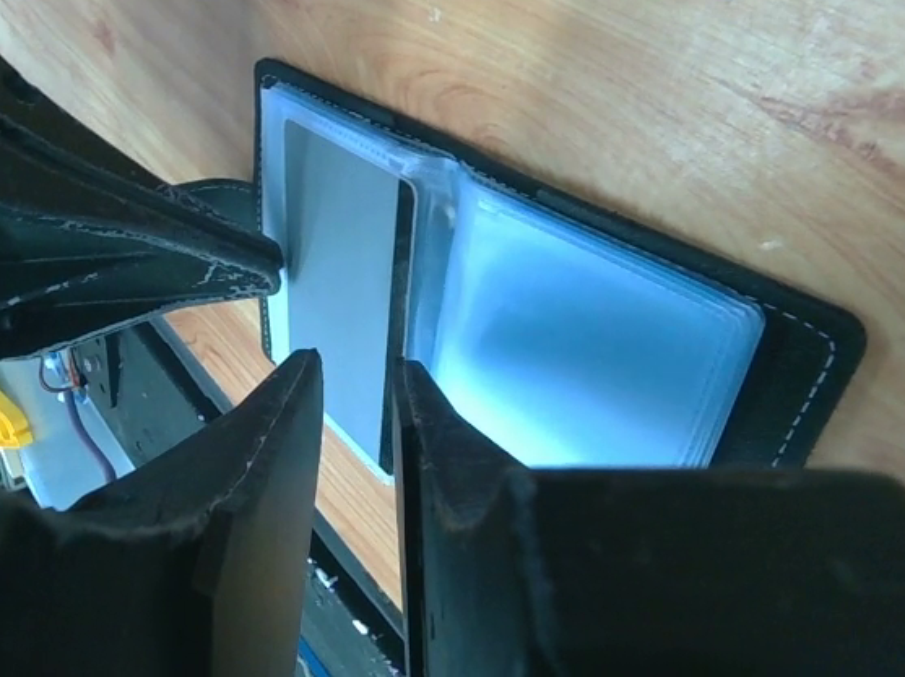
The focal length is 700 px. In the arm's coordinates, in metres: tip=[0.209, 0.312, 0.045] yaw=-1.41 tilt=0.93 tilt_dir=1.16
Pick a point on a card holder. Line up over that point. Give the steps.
Card holder: at (822, 344)
Where the gripper would land: (426, 335)
Offset right in the picture ≈ 0.077 m
Offset up in the picture ≈ 0.027 m
Picture right, in the arm's axes = (cos(yaw), sin(yaw)) = (cos(-1.41), sin(-1.41)) = (0.160, -0.987)
Picture up, in the arm's axes = (-sin(yaw), cos(yaw)) = (0.987, 0.160)
Move = offset right × picture right + offset up × picture up = 0.077 × (0.160, -0.987) + 0.027 × (0.987, 0.160) = (0.039, -0.072) m
Target = tip + move = (0.209, 0.312) + (0.039, -0.072) = (0.248, 0.240) m
Distance to move = √(0.039² + (-0.072)²) = 0.082 m
Lined up to begin with (within 0.02 m)? 0.082 ≥ 0.02, so no
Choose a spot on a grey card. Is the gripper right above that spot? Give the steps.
Grey card: at (343, 271)
Where the gripper would land: (426, 335)
Offset right in the picture ≈ -0.030 m
Offset up in the picture ≈ 0.006 m
Picture right, in the arm's axes = (cos(yaw), sin(yaw)) = (cos(-1.41), sin(-1.41)) = (0.160, -0.987)
Picture up, in the arm's axes = (-sin(yaw), cos(yaw)) = (0.987, 0.160)
Move = offset right × picture right + offset up × picture up = -0.030 × (0.160, -0.987) + 0.006 × (0.987, 0.160) = (0.001, 0.031) m
Target = tip + move = (0.209, 0.312) + (0.001, 0.031) = (0.210, 0.343) m
Distance to move = √(0.001² + 0.031²) = 0.031 m
Lined up (within 0.02 m)? 0.031 ≥ 0.02, so no
